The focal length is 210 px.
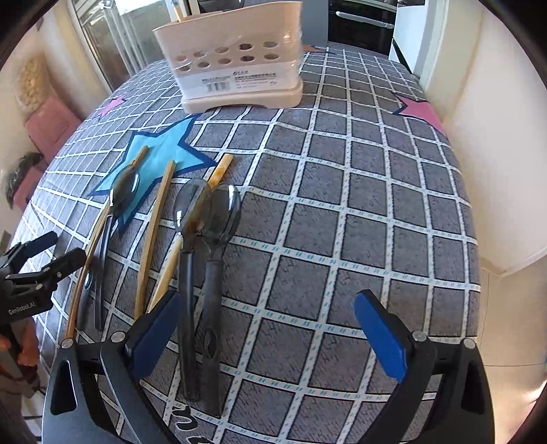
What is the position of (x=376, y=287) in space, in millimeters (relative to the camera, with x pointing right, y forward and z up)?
(72, 123, -36)

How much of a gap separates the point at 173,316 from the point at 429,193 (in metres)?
0.217

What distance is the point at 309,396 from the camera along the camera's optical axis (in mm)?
98

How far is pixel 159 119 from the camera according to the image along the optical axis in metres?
0.235

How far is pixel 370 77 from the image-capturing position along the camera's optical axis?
25.1 cm

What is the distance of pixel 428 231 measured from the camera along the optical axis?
0.134 metres

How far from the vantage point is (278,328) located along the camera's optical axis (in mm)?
119

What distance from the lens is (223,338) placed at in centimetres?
11.8

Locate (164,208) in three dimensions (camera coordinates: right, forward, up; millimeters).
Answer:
(-89, 165, 21)

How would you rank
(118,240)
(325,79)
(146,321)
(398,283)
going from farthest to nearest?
(325,79) > (118,240) > (398,283) > (146,321)

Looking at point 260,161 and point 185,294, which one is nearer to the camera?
point 185,294

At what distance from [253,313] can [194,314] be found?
0.040m

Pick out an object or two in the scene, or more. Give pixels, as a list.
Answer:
- white wall (496,137)

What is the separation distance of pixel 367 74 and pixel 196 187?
345 mm

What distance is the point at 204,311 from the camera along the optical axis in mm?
126

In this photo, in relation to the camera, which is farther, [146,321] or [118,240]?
[118,240]

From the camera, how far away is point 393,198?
0.149 metres

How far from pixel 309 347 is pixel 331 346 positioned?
0.014 metres
